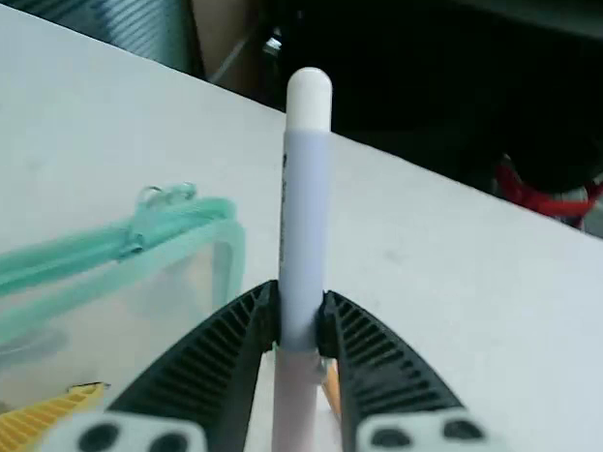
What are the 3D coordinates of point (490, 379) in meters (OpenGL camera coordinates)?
(0.160, -0.130, -0.366)

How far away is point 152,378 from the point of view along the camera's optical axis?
0.302 feet

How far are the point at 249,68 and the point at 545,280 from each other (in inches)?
48.00

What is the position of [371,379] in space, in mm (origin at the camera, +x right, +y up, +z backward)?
(15, -33, -92)

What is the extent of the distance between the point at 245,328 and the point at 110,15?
3.450 feet

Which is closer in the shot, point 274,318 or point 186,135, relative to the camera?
point 274,318

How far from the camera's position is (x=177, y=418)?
8.1 cm

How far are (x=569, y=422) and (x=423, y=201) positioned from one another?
0.24 m

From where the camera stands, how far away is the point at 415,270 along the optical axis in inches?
16.30

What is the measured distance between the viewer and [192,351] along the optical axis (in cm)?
10.1

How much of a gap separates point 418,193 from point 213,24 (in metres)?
0.94

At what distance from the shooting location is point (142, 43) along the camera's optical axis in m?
1.07

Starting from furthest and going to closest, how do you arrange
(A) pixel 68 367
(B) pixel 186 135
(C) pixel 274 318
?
(B) pixel 186 135
(A) pixel 68 367
(C) pixel 274 318

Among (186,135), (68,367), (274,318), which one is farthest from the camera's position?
(186,135)

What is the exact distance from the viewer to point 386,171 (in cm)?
47.8

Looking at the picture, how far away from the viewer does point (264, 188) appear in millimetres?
434

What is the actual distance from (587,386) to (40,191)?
0.52 meters

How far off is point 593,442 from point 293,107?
0.39 meters

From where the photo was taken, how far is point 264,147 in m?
0.46

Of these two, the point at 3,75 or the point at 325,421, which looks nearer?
the point at 325,421

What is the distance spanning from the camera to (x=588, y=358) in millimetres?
392

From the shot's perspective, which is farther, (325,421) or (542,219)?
(542,219)

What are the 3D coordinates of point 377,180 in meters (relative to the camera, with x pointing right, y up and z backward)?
(0.083, 0.049, -0.469)
